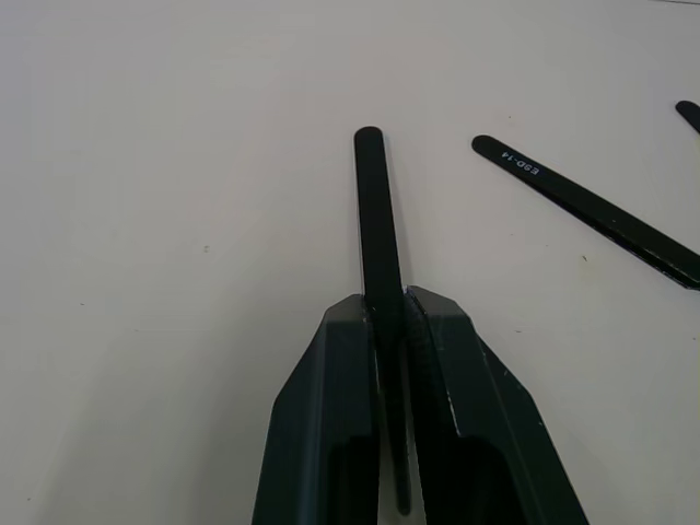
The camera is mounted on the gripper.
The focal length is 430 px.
[request] Distance of point (129,463) from the lens?
[reply] 3.6 inches
[request] In this picture, how far from the camera is point (138,473)?
[reply] 3.5 inches
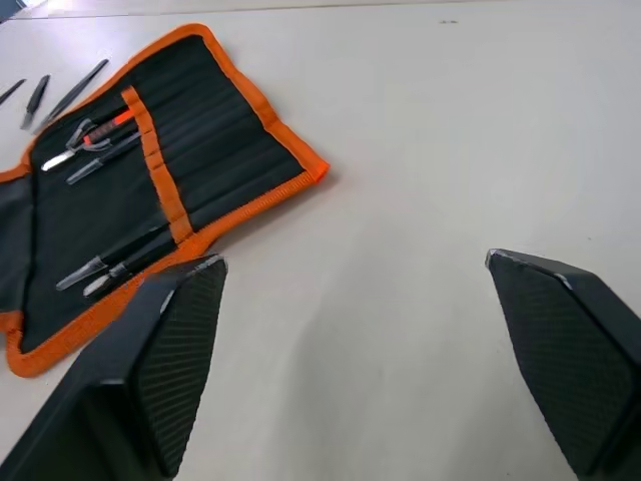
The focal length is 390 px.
[request] Distance of point (531,300) from the lens?
[reply] 3.2 inches
[request] In this picture, how far from the camera is point (273,338)?
[reply] 5.4 inches
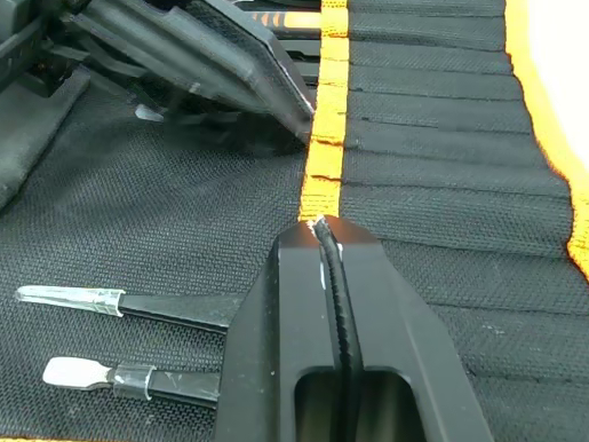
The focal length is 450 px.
[request] Distance of point (292,70) from the lens?
[reply] 5.1 inches
[request] In this picture, how far from the camera is point (508,125)?
[reply] 5.3 inches
